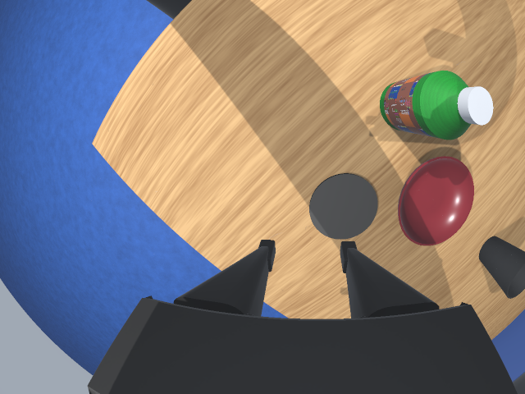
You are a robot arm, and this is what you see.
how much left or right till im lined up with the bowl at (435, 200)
Right: 191 millimeters.

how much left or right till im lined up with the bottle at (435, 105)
Right: 105 millimeters.

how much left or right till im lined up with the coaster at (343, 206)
Right: 46 millimeters.

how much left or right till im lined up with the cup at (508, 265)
Right: 336 millimeters.

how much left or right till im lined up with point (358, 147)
Right: 62 millimeters.

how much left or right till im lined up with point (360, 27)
Right: 63 millimeters.

